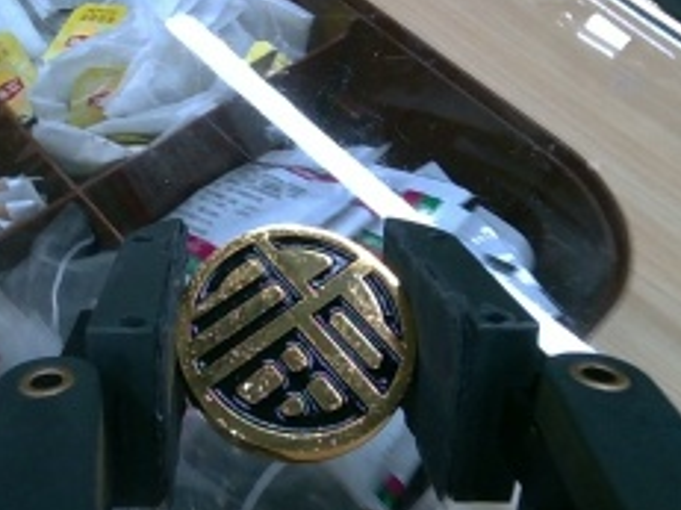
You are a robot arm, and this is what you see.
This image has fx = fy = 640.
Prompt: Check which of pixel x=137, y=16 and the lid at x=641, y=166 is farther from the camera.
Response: The lid at x=641, y=166.

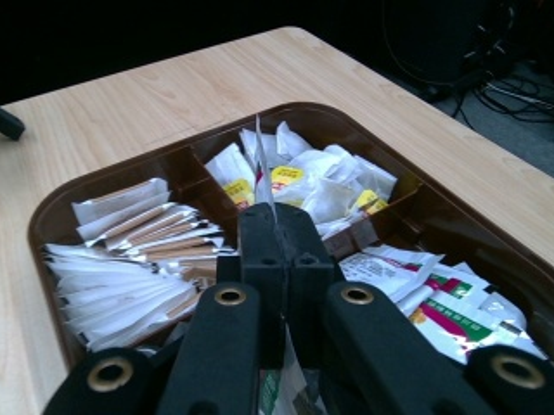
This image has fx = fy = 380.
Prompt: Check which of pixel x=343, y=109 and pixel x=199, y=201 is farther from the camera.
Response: Pixel x=343, y=109.

